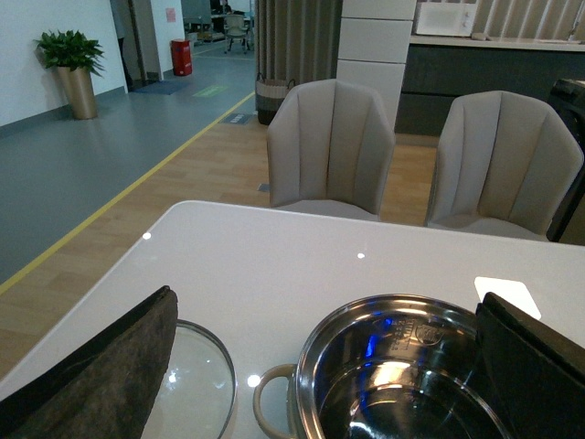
Nearer to camera: the spot at x=515, y=366, or the spot at x=558, y=188?
[A] the spot at x=558, y=188
[B] the spot at x=515, y=366
[B] the spot at x=515, y=366
What's the distance from my viewpoint to the spot at x=466, y=185?
[A] 523 cm
[B] 68 cm
[C] 135 cm
[D] 265 cm
[C] 135 cm
depth of the spot at x=281, y=158
[A] 97 cm
[B] 140 cm
[C] 67 cm
[B] 140 cm
Which is nearest the camera out of the spot at x=325, y=203 and the spot at x=462, y=140?
[A] the spot at x=325, y=203
[B] the spot at x=462, y=140
[B] the spot at x=462, y=140
